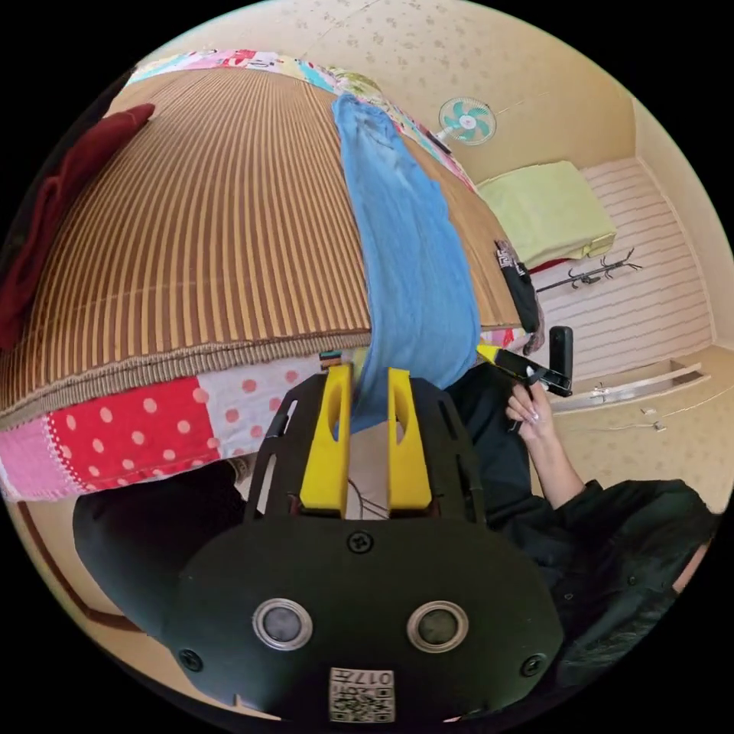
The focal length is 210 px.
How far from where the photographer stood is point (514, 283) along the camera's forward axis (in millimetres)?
651

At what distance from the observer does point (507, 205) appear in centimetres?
131.1

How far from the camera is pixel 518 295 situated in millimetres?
651

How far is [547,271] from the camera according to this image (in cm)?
155.4

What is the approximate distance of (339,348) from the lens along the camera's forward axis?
0.194 metres

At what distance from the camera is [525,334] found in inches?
26.39

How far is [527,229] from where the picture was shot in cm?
129.8

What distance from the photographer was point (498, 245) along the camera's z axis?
0.718m

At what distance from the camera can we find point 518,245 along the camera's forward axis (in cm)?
141.6
